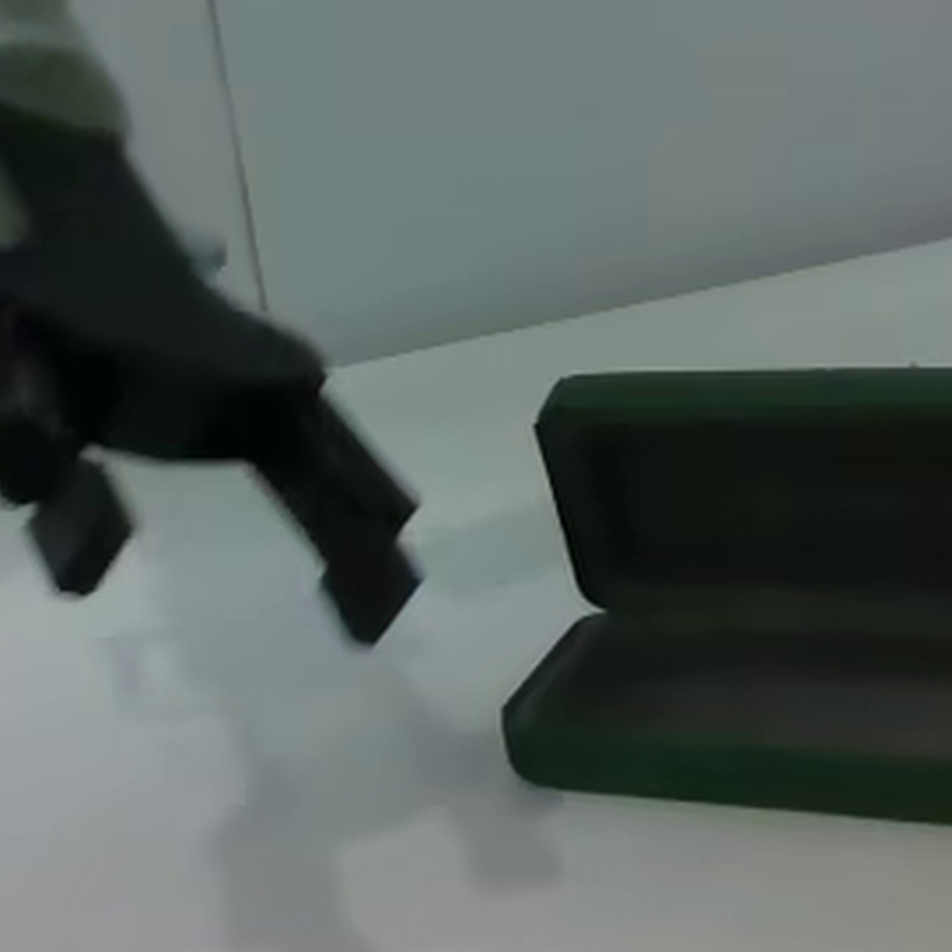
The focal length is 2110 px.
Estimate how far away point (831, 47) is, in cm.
91.4
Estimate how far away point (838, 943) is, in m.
0.44
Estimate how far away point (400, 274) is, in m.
0.90
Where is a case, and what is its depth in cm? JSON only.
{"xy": [894, 593], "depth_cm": 52.8}
